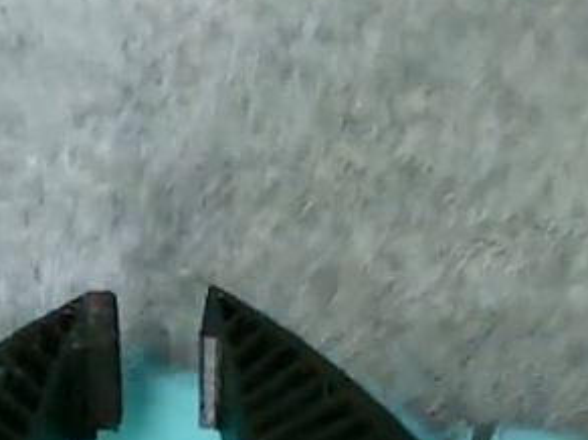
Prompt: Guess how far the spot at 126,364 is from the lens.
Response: The camera is 14.4 cm from the spot at 126,364.

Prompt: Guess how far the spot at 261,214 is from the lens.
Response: The camera is 14.5 cm from the spot at 261,214.

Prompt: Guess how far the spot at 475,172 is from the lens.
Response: The camera is 15.3 cm from the spot at 475,172.

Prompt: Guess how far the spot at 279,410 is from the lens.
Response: The camera is 10.6 cm from the spot at 279,410.

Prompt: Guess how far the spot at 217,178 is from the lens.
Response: The camera is 14.3 cm from the spot at 217,178.

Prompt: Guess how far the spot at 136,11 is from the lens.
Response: The camera is 13.5 cm from the spot at 136,11.

